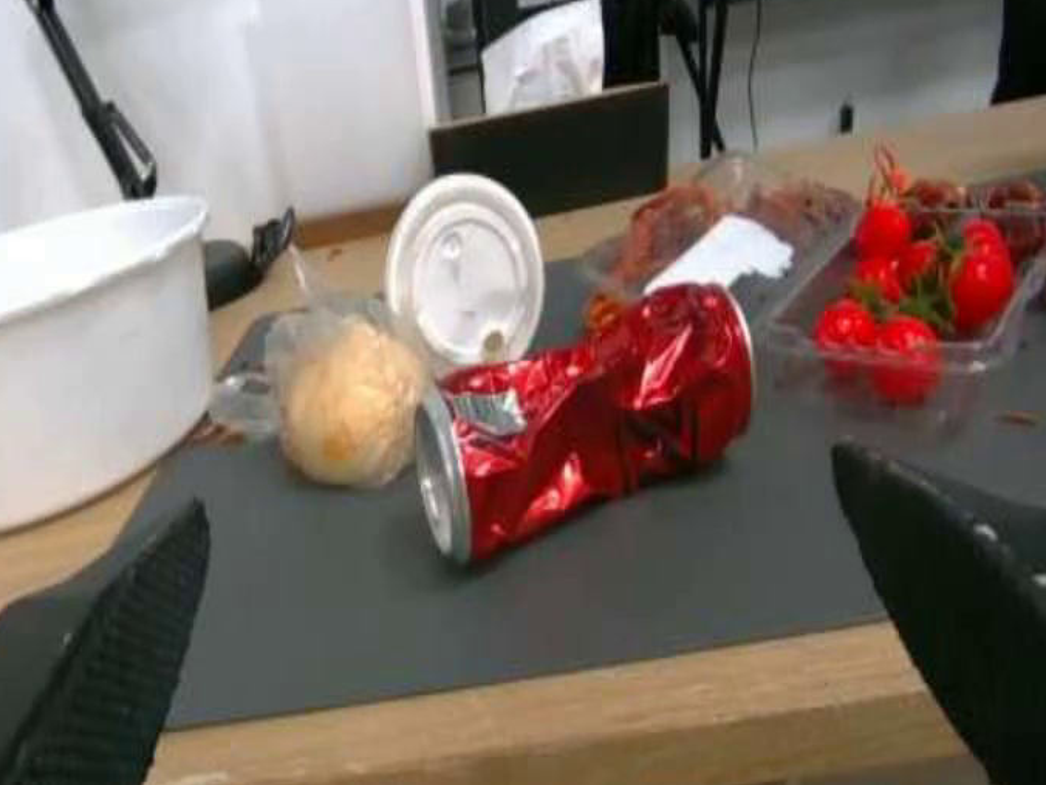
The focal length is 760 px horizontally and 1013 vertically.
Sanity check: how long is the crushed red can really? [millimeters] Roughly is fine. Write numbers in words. One hundred thirty-nine millimetres.
